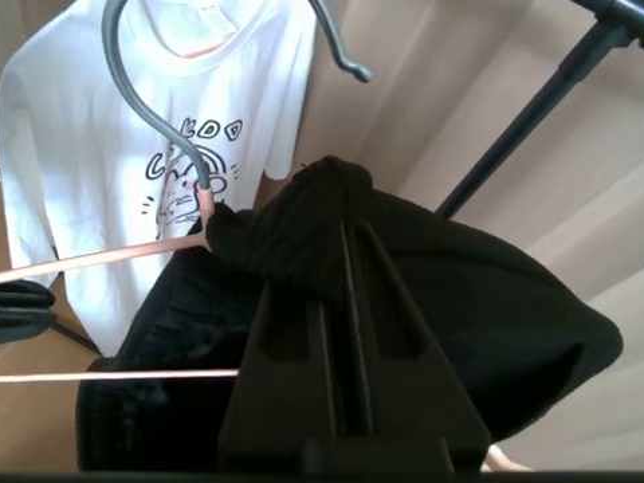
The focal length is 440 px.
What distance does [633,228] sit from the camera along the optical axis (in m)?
0.67

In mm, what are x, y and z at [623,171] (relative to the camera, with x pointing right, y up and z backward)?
(401, 94, -603)

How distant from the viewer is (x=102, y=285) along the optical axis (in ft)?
1.92

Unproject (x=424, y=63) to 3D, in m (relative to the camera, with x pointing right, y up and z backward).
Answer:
(0.147, 0.257, -0.636)

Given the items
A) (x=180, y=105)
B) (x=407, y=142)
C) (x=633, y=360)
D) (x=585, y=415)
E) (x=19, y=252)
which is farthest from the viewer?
(x=585, y=415)

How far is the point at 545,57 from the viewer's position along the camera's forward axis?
51.7cm

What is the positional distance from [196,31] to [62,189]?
0.712 feet

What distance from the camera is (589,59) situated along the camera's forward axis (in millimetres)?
347

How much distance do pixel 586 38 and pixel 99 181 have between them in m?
0.48

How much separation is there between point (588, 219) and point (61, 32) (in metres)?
0.72

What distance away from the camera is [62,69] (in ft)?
1.16

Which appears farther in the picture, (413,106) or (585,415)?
(585,415)

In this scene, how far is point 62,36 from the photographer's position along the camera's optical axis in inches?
13.35

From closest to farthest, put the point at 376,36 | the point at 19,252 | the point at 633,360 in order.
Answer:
the point at 19,252
the point at 376,36
the point at 633,360

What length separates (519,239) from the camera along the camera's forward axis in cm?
75.1

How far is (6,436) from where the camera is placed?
0.96 metres

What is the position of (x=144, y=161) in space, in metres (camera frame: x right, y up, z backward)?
(-0.221, 0.099, -0.522)

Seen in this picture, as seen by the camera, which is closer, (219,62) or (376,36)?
(219,62)

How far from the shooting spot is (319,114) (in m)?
0.71

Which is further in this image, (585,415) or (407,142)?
(585,415)

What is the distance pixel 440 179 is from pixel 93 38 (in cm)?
51.6

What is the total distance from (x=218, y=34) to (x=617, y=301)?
762 millimetres

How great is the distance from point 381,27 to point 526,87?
20.5 cm
